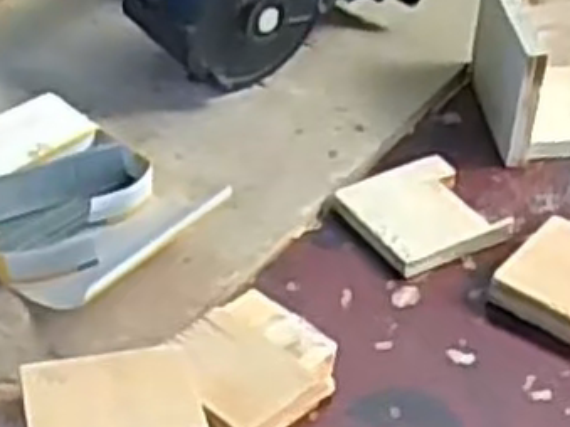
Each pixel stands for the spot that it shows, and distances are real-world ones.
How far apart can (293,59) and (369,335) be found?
0.28 metres

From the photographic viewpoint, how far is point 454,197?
2.533 ft

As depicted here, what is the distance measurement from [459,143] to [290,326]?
242mm

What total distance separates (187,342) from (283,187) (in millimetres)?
181

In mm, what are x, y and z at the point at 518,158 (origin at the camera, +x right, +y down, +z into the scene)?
(160, -37, 815)

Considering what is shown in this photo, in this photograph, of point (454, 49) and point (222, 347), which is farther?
point (454, 49)

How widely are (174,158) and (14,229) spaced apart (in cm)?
13.2

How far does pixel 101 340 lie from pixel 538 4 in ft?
1.36

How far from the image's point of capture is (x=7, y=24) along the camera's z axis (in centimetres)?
90.6

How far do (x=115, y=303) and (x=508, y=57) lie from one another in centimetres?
31.6

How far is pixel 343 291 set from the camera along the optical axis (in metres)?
0.72

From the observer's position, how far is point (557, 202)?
79.8 cm

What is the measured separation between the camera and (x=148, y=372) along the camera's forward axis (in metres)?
0.60

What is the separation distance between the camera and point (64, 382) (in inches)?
23.44

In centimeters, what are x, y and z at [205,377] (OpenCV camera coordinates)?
(-4.3, 8.9, 62.5)

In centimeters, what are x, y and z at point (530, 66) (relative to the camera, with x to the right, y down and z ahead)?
(16.0, -9.6, 78.2)

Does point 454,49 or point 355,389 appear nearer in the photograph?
point 355,389

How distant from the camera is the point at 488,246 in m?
0.75

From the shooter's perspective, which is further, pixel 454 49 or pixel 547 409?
pixel 454 49

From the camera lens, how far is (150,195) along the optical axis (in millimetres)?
760

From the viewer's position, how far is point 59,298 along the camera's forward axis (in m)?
0.69
